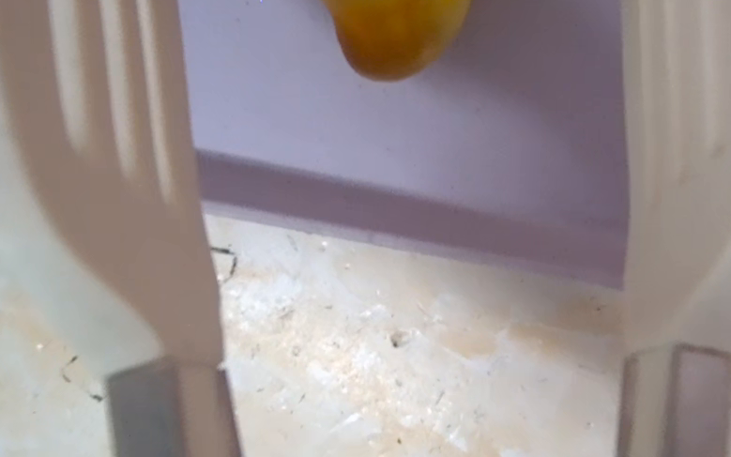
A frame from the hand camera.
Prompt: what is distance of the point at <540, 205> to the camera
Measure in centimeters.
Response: approximately 14.0 cm

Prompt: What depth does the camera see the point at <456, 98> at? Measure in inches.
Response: approximately 5.4 in

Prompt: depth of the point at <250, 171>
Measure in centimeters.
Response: approximately 14.8 cm

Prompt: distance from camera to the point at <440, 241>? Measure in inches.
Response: approximately 5.6 in

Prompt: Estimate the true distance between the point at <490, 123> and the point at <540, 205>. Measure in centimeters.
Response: approximately 2.1 cm

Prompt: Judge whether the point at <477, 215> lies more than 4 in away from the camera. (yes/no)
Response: yes

